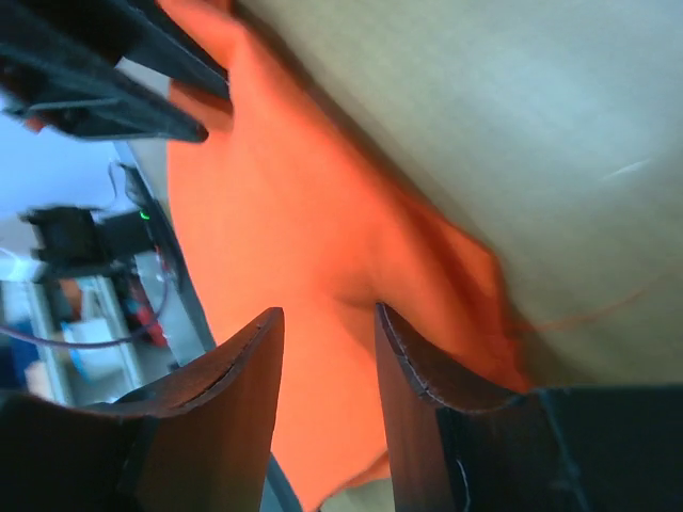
[request] At which pixel can you see the orange cloth, and how far away, in centimeters?
[reply] x=278, y=213, 18.4 cm
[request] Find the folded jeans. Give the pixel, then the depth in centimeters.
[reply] Not found
